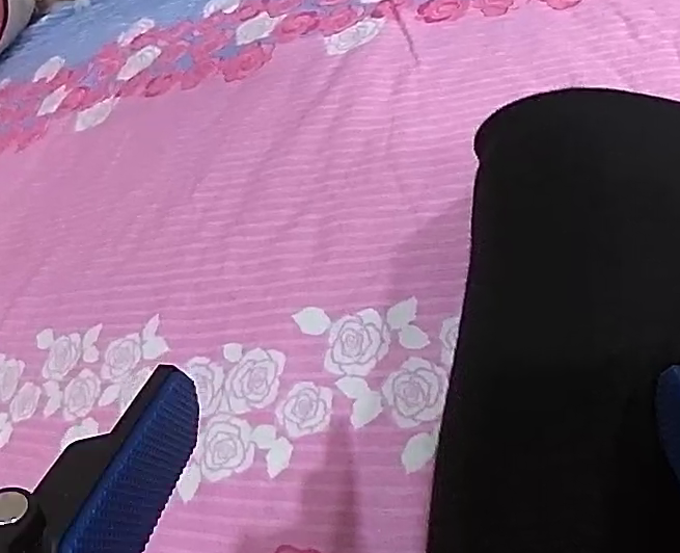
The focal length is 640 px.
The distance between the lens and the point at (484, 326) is 5 inches.
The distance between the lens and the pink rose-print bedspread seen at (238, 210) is 11 inches.
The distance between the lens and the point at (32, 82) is 21 inches.
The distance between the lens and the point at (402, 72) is 12 inches.
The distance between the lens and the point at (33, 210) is 15 inches.
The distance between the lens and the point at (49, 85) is 20 inches.
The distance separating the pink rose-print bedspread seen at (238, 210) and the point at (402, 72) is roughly 4 inches.
